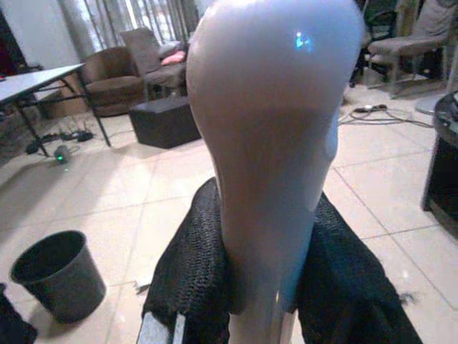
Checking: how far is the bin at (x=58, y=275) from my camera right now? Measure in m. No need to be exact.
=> Relative to the camera, the bin at (x=58, y=275) sits at a depth of 0.87 meters.
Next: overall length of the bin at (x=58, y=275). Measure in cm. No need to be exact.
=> The real-world length of the bin at (x=58, y=275) comes to approximately 31 centimeters.
